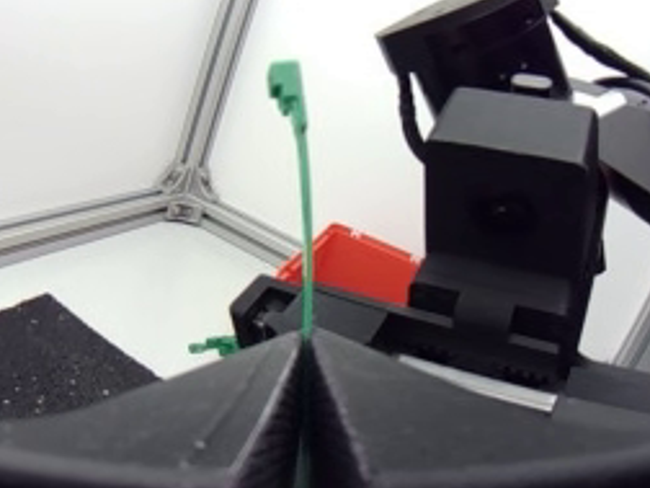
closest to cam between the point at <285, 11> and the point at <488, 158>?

The point at <488, 158>

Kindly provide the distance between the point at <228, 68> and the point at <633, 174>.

Around 73.0 cm

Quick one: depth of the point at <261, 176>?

Around 88.2 cm

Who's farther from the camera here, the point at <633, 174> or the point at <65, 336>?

The point at <65, 336>

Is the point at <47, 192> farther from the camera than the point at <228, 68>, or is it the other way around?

The point at <228, 68>

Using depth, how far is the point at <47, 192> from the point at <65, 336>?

Around 24.5 cm

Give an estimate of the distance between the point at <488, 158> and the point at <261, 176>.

Around 76.2 cm

